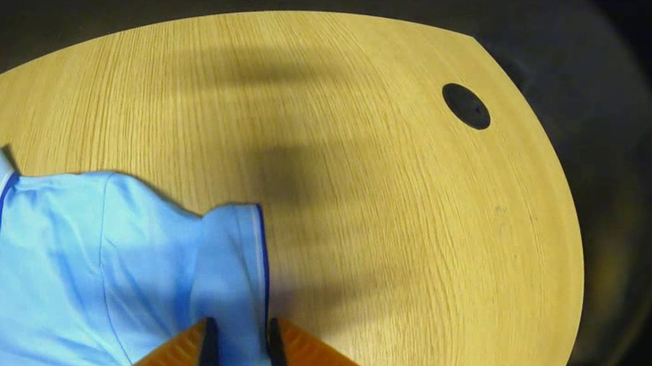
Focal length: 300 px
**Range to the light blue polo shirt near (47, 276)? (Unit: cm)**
9.5 centimetres.

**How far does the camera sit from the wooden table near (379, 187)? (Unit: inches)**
Maybe 6.8 inches.

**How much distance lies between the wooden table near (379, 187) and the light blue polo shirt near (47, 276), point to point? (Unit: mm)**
About 208 millimetres apart.

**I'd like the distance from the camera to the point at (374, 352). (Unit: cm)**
13.2 centimetres.

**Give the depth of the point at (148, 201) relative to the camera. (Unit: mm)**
Roughly 132 millimetres from the viewpoint.

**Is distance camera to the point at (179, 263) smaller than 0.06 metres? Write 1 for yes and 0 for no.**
0

